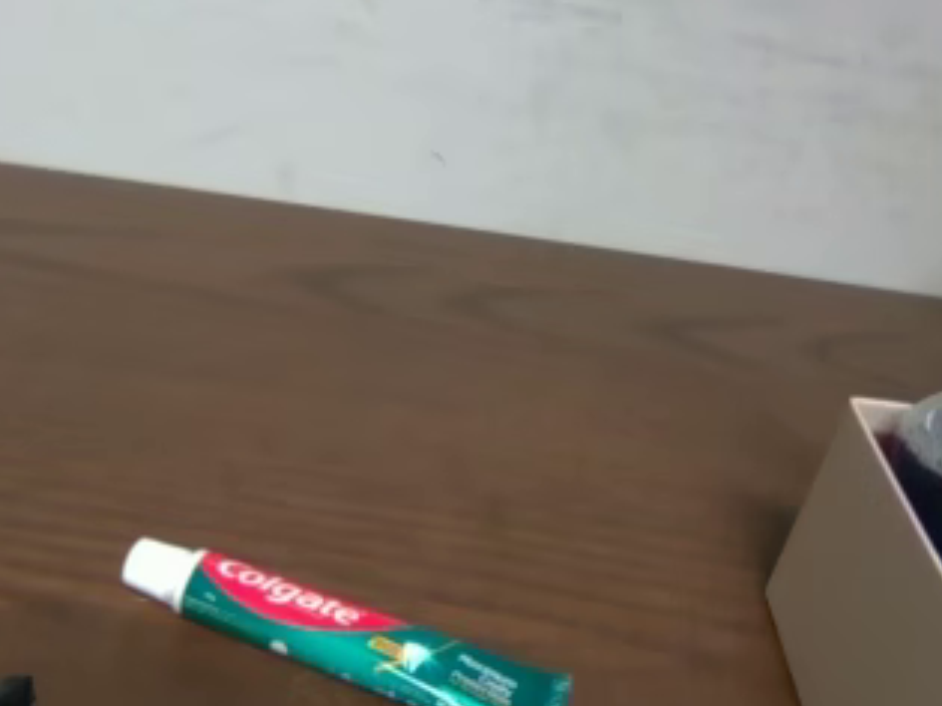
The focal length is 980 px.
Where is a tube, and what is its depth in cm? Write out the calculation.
Position in the image: (390, 656)
Endpoints: (333, 675), (358, 605)
Size in pixels = √((358 - 333)² + (675 - 605)²) = 74 px
True size ≈ 2.2 cm
Distance from the camera = focal length · true size / size in pixels = 980 · 2.2 / 74 = 29.1 cm
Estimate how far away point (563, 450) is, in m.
0.43
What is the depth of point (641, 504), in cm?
40.9
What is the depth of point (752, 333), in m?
0.56
